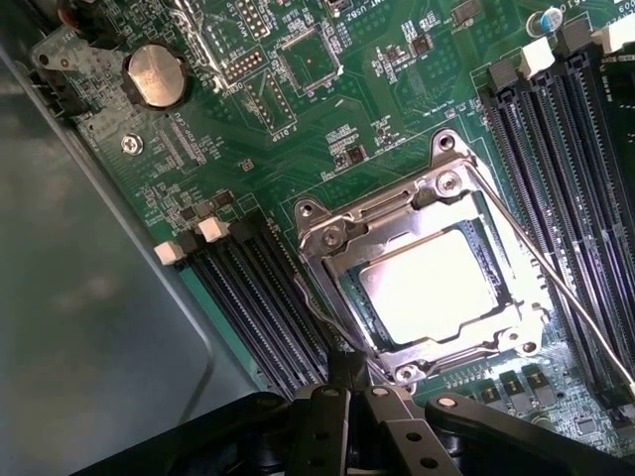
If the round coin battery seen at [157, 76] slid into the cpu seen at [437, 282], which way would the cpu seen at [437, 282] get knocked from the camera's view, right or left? right
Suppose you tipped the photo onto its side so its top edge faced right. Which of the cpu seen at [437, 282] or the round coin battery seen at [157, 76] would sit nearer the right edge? the round coin battery
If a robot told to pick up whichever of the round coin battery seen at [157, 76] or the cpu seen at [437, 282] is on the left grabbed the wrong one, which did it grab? the cpu
